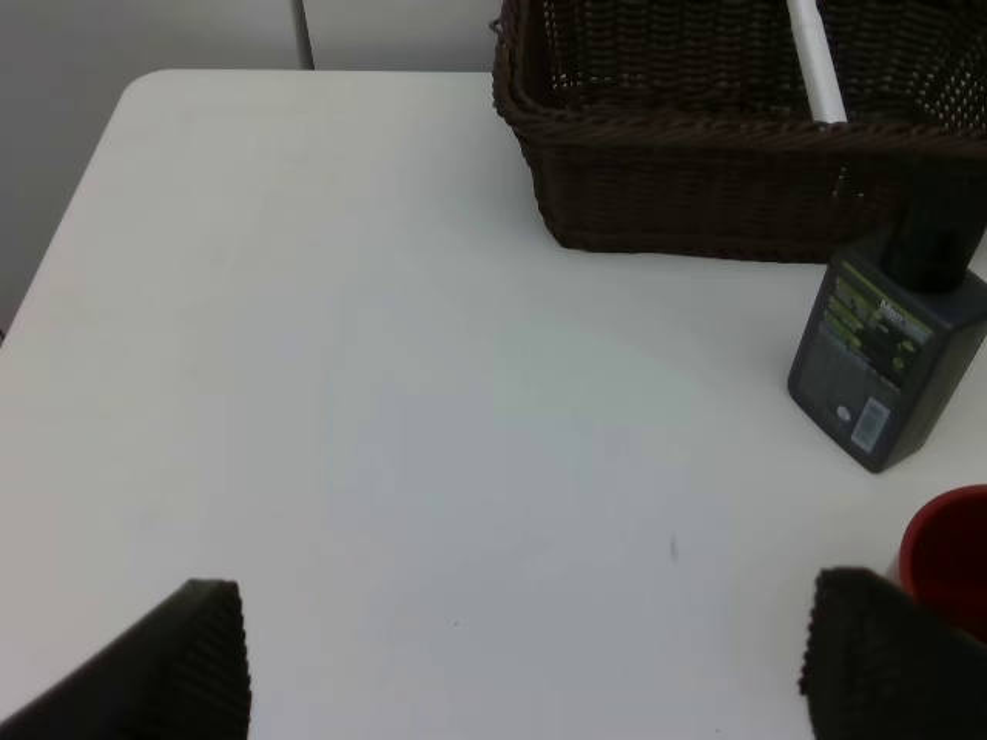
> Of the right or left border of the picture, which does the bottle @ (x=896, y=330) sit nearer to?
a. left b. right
b.
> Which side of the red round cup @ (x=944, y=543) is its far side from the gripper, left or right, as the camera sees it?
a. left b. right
b.
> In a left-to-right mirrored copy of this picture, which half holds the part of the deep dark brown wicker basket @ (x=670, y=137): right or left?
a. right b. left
b.
